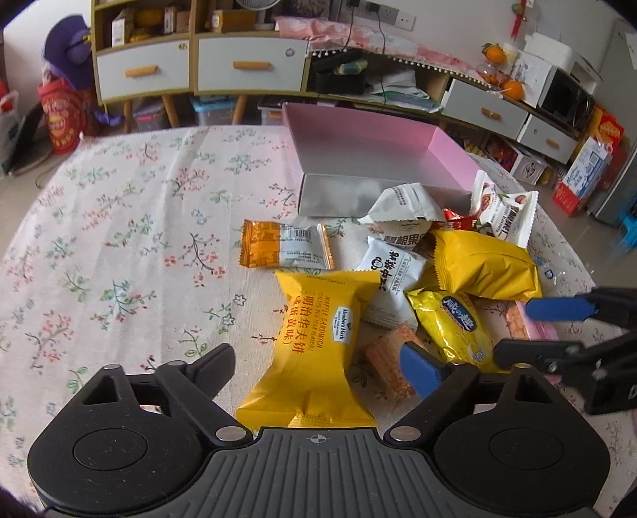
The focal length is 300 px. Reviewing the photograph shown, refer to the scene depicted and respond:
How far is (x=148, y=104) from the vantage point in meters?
0.871

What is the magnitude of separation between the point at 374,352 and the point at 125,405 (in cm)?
14.7

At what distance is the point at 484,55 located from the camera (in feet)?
3.201

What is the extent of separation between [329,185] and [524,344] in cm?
19.7

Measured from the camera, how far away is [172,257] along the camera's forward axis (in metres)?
0.227

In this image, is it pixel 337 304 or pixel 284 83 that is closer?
pixel 337 304

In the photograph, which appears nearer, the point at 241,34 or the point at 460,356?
the point at 460,356

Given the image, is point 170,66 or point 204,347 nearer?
point 204,347

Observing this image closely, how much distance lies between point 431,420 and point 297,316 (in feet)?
0.351

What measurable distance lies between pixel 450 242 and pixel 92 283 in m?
0.298

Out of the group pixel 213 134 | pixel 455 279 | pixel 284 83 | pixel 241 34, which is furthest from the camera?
pixel 284 83

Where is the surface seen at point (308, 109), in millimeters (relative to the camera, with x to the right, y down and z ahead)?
(-16, -229, 366)

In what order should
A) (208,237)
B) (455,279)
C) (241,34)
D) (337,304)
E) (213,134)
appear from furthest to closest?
(241,34) → (213,134) → (208,237) → (455,279) → (337,304)

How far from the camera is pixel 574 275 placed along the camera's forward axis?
31.2 centimetres

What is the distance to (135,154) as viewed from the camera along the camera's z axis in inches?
12.56

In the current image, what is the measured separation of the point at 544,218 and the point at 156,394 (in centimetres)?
55.8

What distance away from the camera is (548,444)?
44 millimetres

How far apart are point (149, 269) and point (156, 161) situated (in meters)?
0.181

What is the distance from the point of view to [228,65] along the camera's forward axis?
0.780m

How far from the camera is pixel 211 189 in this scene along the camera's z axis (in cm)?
29.1

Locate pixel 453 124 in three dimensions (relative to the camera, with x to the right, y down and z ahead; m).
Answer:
(0.629, -0.709, 1.171)

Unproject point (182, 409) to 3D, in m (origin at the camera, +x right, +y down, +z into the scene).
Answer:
(-0.037, 0.036, 0.069)

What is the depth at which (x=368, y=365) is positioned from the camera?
0.193 metres
